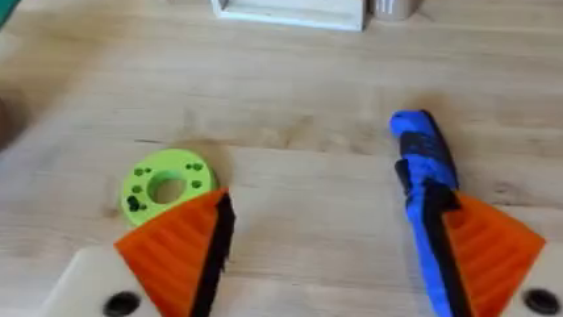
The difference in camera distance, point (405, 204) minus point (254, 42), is -0.155 meters.
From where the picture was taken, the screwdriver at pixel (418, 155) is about 0.442 meters away.
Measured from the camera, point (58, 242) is 0.477 meters away.
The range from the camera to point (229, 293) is 0.431 meters.
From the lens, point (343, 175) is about 0.479 meters away.
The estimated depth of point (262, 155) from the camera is 0.501 meters.
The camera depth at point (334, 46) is 0.568 meters.
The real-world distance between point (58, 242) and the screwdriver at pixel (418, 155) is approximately 0.353 meters.
